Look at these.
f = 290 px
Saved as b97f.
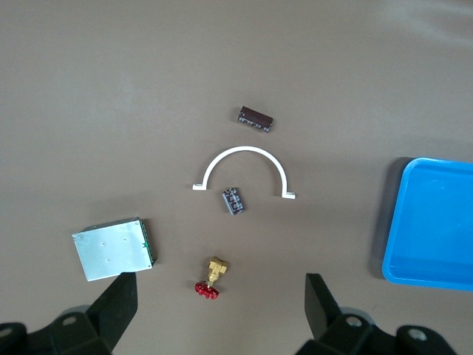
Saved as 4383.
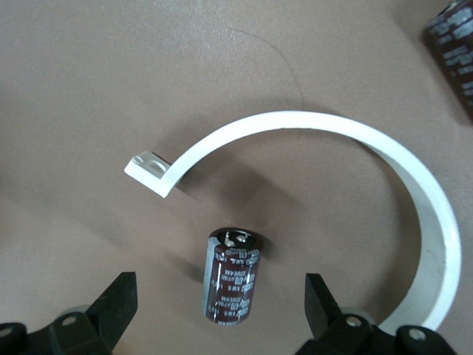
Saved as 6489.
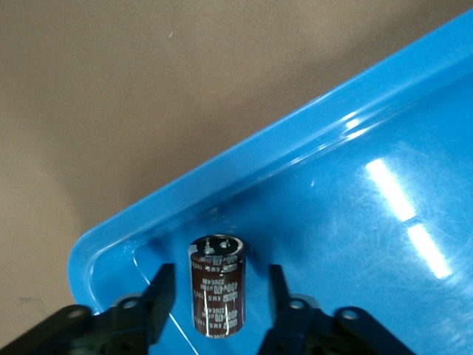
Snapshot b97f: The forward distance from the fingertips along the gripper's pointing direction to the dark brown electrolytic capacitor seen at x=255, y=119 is 14.8 inches.
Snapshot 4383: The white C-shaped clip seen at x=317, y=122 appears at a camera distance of 5.0 inches.
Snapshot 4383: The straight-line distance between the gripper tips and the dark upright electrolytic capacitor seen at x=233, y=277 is 0.8 inches.
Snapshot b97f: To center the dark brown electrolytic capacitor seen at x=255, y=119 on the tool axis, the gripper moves 1.6 inches to the right and 5.6 inches up.
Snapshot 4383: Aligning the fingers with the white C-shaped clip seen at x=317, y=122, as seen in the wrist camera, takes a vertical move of 3.6 inches up.
